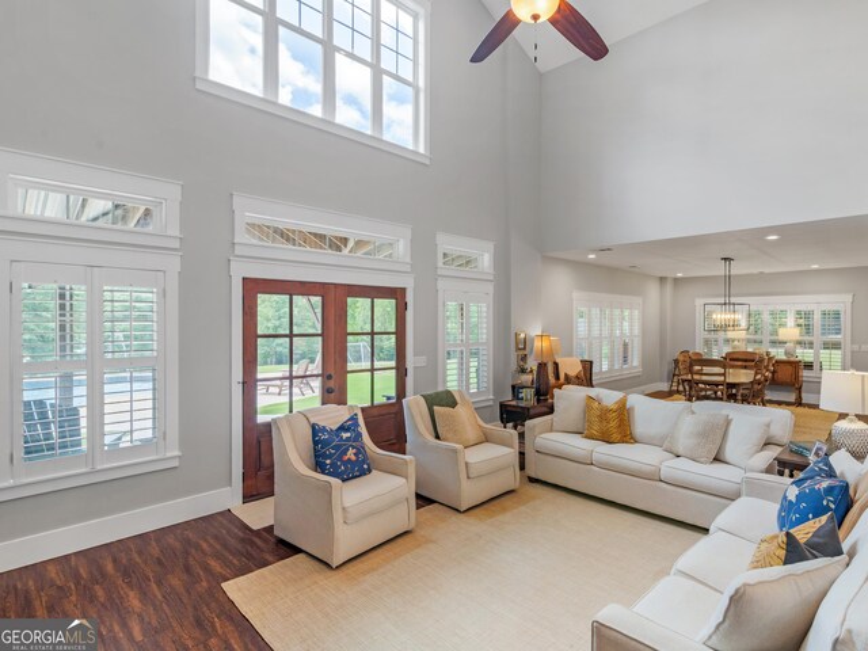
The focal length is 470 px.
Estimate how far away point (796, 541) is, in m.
1.681
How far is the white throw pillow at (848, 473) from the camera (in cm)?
246.5
